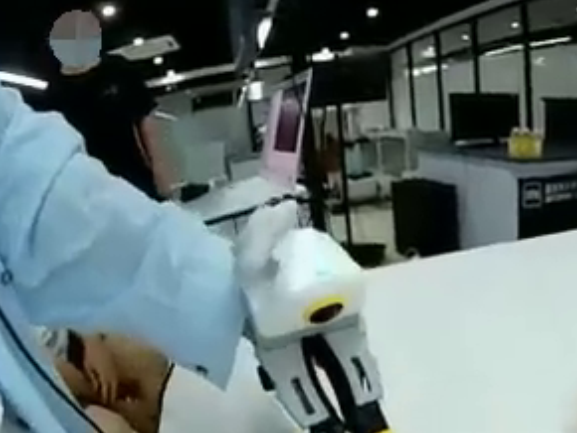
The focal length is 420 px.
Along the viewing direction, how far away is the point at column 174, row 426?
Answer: 0.394 m.
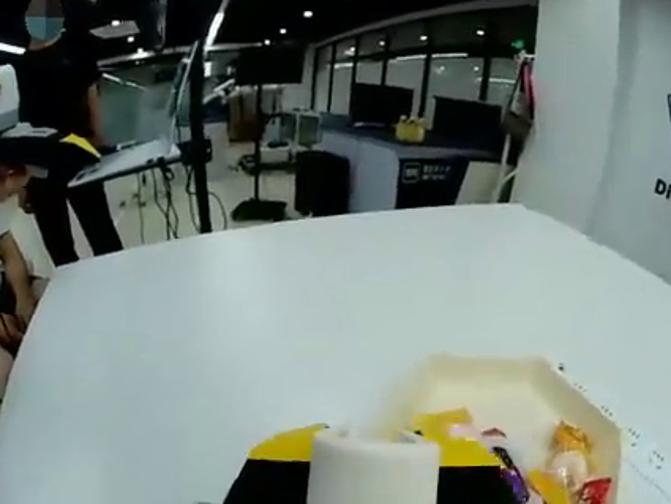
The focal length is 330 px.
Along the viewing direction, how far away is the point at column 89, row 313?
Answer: 0.351 m.
